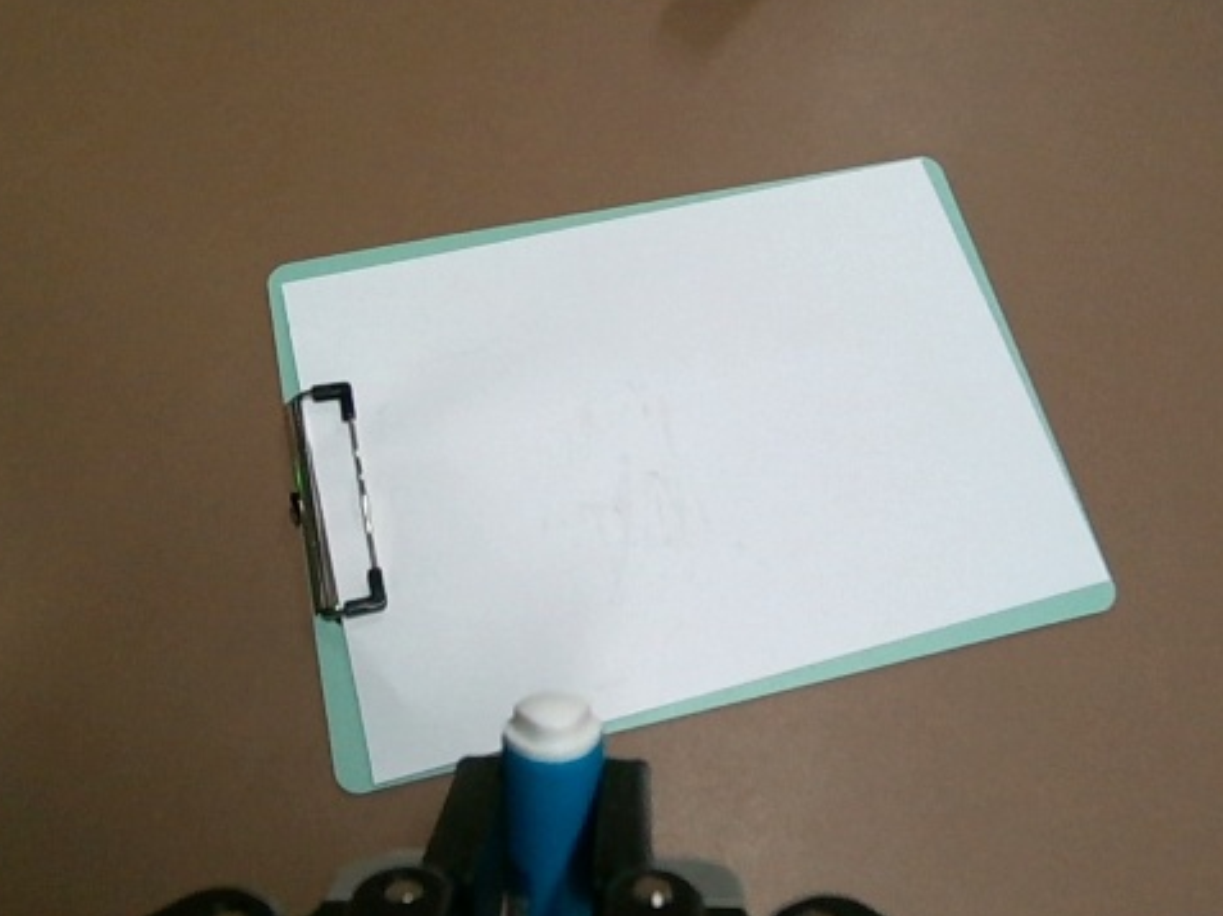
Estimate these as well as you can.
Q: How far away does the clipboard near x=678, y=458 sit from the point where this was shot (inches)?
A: Depth: 15.9 in.
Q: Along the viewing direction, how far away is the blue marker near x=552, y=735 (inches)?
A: It's about 5.8 in away.
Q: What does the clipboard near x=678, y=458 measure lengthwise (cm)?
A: around 31.0 cm
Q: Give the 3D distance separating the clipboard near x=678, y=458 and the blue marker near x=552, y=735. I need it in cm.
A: Just about 26.3 cm.
